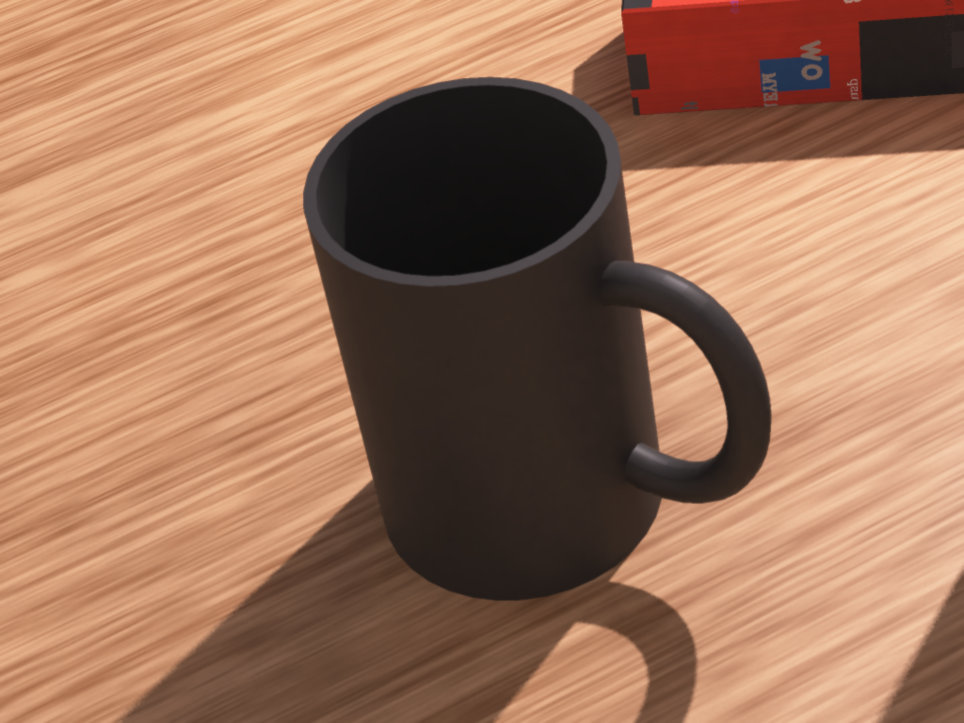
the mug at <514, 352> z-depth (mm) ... 513
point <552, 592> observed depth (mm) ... 568
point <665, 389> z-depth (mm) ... 613
